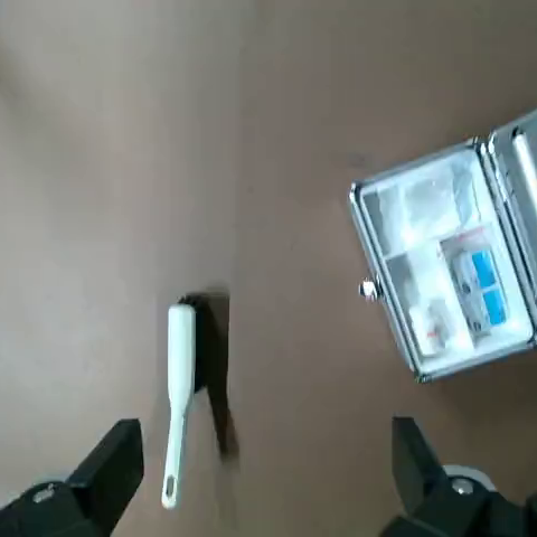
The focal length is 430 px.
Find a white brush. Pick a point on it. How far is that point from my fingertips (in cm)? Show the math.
Where the fingertips would meet: at (270, 422), depth: about 15.6 cm
White brush: at (182, 316), depth: about 60.0 cm
Forward = object depth - fingertip depth = 60.0 - 15.6 = 44.4 cm
Right of the fingertips: about -14.6 cm
Down from the fingertips: about 0.9 cm
Straight-line distance = sqrt(forward^2 + right^2 + down^2) = sqrt(44.4^2 + (-14.6)^2 + 0.9^2) = 46.7 cm
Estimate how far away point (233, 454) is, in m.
0.67
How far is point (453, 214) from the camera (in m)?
0.52
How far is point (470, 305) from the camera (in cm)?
53.3
